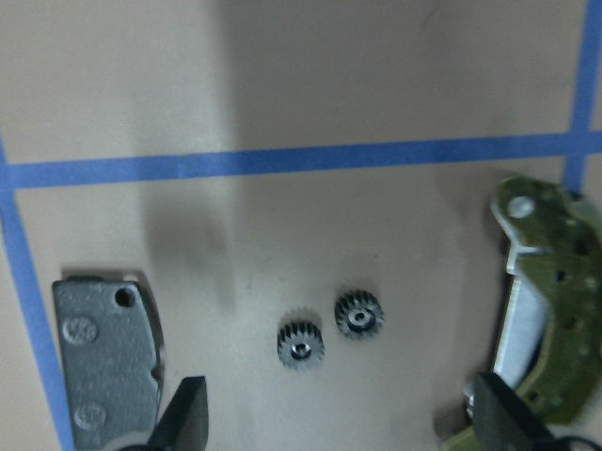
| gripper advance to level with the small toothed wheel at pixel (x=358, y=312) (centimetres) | 4.1 |
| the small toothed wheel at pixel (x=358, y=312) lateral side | right |
